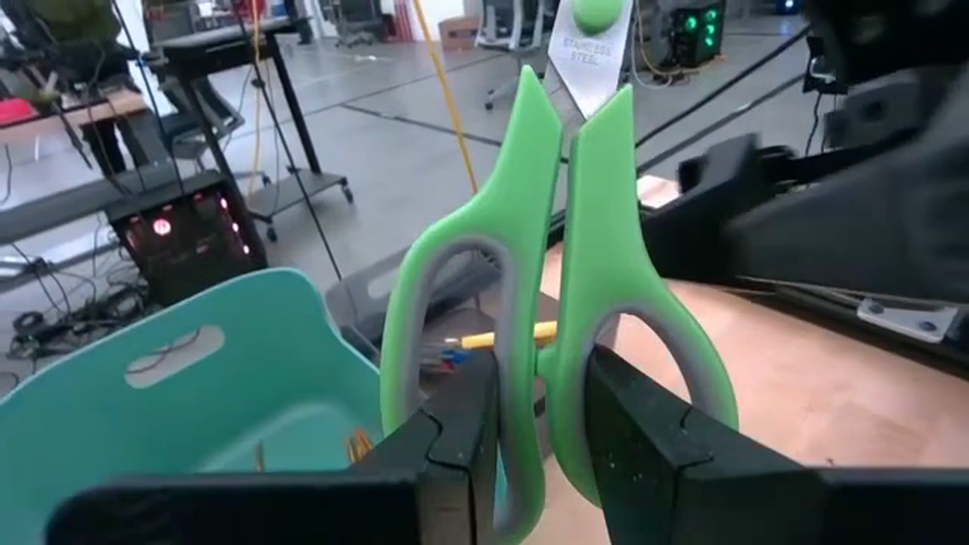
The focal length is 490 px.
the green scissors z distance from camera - 96 mm
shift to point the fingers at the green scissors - right 15 mm, then up 21 mm
